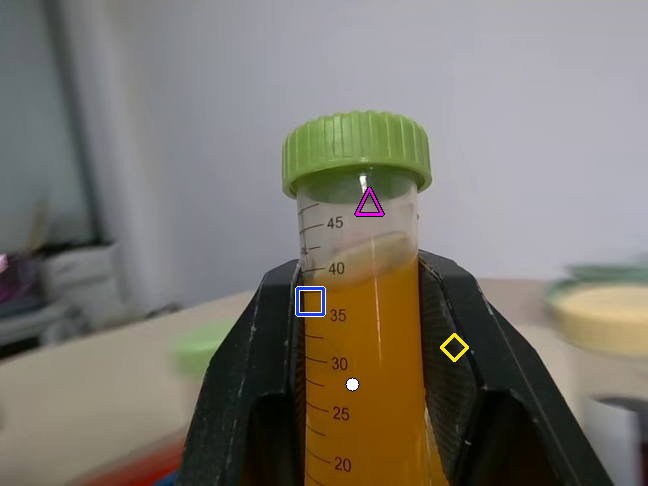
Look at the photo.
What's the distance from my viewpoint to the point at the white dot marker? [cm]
8.0cm

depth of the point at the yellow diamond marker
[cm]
6.5cm

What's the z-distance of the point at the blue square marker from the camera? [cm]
8.3cm

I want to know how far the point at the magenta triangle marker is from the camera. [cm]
7.7cm

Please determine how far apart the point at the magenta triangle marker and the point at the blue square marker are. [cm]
2.4cm

